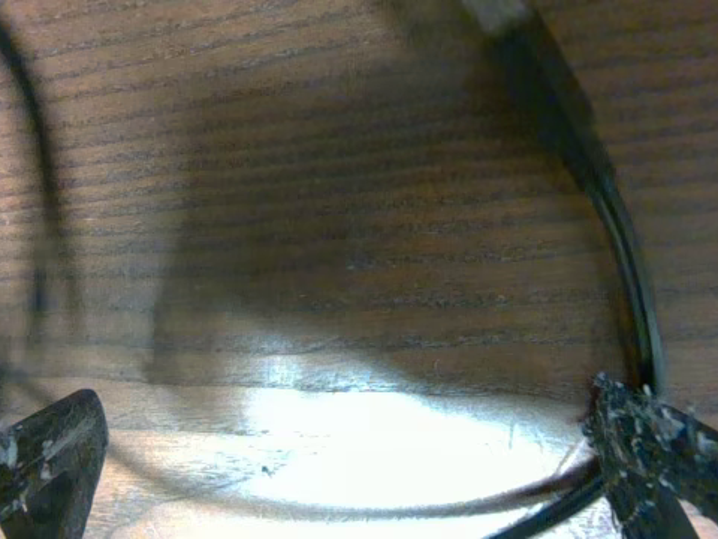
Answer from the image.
How far is point x=87, y=418 from where the picture was taken?
Options: 88 mm | 23 mm | 45 mm | 12 mm
Answer: 88 mm
how far point x=237, y=461 from point x=684, y=327
Options: 48 mm | 99 mm
Answer: 99 mm
Depth of point x=267, y=253 from the viewer?
Options: 101 mm | 56 mm
Answer: 101 mm
Depth reading at point x=661, y=44?
Options: 49 mm | 17 mm | 83 mm | 29 mm
Answer: 83 mm
Estimate the camera's range to point x=537, y=166.
Options: 160 mm | 51 mm | 29 mm | 90 mm
Answer: 90 mm
Between point x=537, y=166 and point x=661, y=44, how far is it?
Options: 107 mm | 28 mm | 68 mm | 43 mm
Answer: 28 mm
More than 160 mm between the camera and point x=684, y=327?
Options: No | Yes
Answer: No
